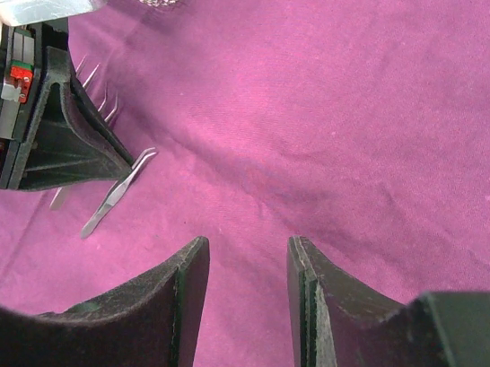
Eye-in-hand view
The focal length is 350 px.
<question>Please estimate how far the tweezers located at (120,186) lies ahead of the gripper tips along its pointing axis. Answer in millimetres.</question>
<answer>108 mm.</answer>
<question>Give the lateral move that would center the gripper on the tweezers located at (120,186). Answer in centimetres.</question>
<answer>Left 10.6 cm.</answer>
